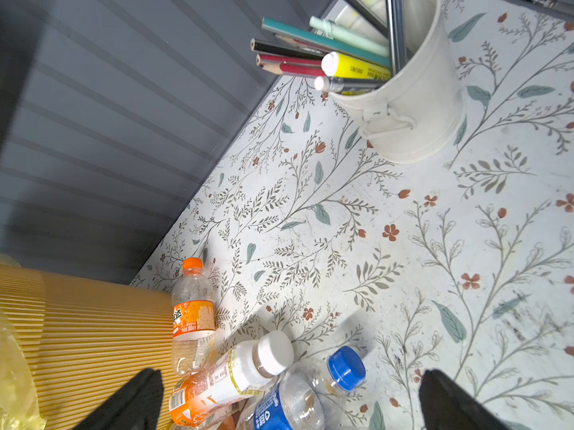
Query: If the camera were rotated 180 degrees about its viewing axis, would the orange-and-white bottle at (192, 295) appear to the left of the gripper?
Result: No.
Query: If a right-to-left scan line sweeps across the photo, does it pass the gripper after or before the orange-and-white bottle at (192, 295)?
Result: Before.
